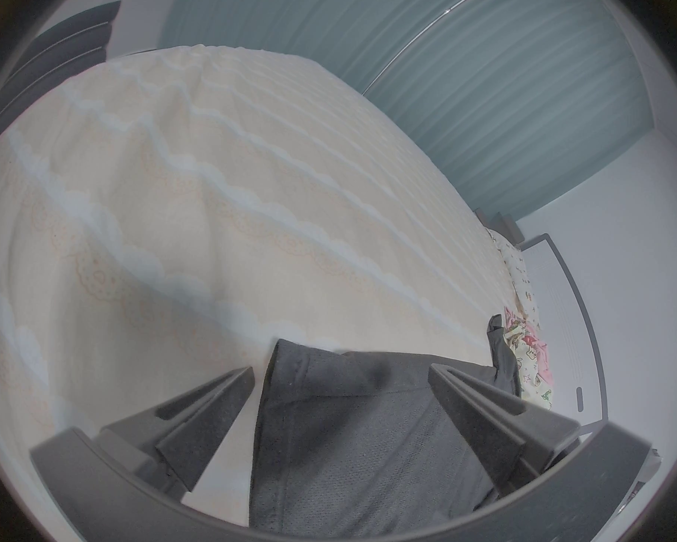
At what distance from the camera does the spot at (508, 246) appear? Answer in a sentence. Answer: The camera is 1.109 metres from the spot at (508, 246).
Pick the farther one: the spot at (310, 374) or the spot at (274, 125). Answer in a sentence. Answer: I'd go with the spot at (274, 125).
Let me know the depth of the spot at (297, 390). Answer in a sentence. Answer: The camera is 0.084 metres from the spot at (297, 390).
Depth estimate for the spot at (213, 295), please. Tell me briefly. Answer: Around 0.086 metres.
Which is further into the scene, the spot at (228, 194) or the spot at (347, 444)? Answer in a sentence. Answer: I think the spot at (228, 194).
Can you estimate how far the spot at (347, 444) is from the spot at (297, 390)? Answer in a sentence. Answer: It comes to 0.045 metres.
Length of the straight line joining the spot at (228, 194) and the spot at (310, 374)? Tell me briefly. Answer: About 0.122 metres apart.
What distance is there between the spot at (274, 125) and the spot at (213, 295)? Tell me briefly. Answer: Straight line: 0.204 metres.
